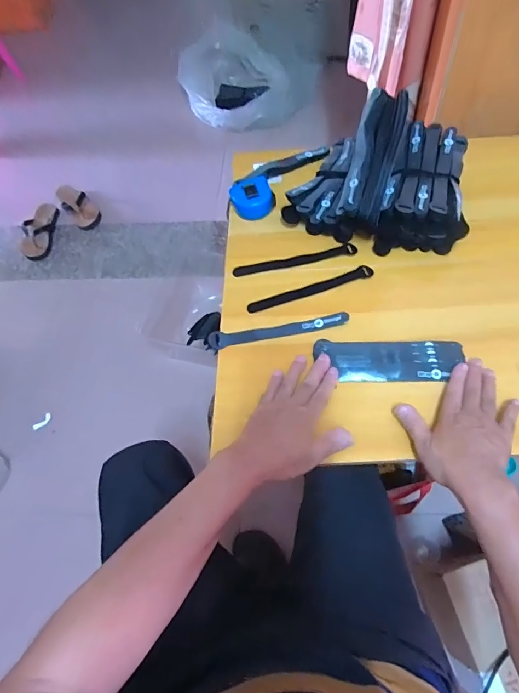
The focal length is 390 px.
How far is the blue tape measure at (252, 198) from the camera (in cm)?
66.9
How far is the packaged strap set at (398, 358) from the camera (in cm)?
52.9
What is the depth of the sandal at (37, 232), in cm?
134.1
